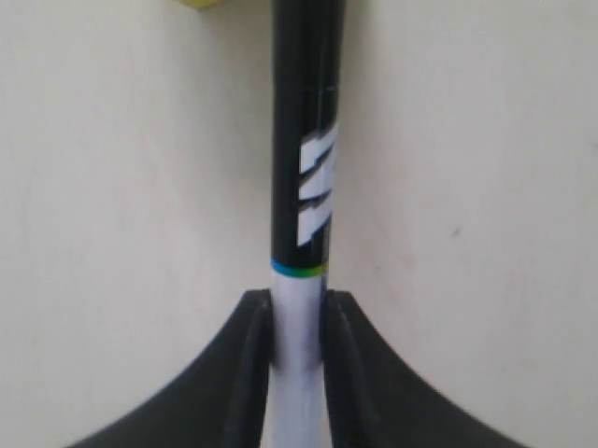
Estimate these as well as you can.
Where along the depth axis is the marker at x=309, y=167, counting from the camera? 9.2 centimetres
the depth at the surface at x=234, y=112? 15.9 centimetres
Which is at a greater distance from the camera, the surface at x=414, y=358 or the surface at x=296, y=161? The surface at x=414, y=358
